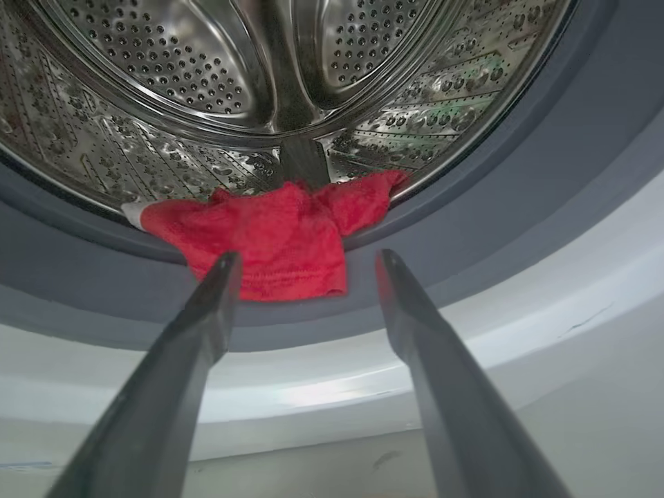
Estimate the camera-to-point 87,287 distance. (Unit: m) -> About 0.180 m.
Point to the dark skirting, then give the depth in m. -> The camera can't see the dark skirting from here.
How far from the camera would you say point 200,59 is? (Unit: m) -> About 0.443 m.
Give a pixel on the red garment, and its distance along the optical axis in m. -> 268,234, 0.204 m
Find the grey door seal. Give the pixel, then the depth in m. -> 567,173, 0.155 m
